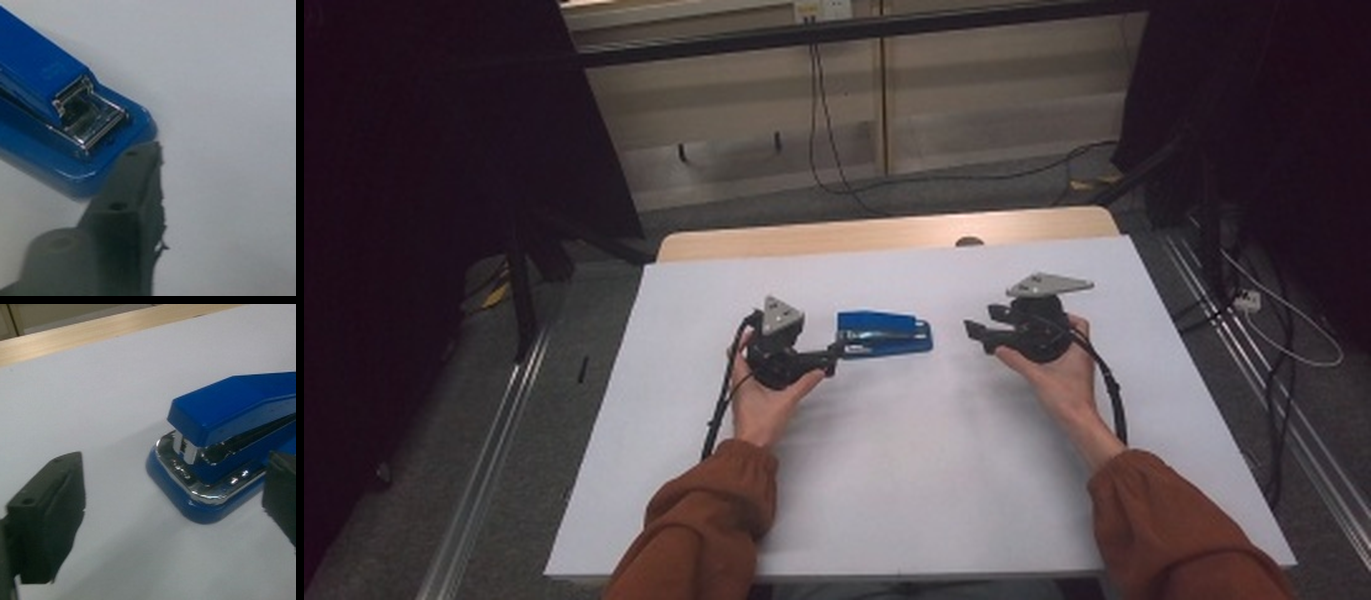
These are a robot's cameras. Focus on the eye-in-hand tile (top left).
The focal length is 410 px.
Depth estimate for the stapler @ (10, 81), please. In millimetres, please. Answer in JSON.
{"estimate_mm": 163}
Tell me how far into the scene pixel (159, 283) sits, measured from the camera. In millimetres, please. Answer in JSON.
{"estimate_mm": 139}
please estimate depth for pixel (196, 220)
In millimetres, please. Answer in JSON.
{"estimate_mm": 152}
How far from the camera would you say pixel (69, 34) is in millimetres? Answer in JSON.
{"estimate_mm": 247}
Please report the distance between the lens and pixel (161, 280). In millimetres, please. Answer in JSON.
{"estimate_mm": 140}
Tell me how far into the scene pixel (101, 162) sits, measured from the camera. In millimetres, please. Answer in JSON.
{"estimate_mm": 163}
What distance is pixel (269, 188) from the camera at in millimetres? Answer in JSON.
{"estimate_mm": 156}
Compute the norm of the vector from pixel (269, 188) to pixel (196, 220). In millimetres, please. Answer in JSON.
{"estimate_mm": 32}
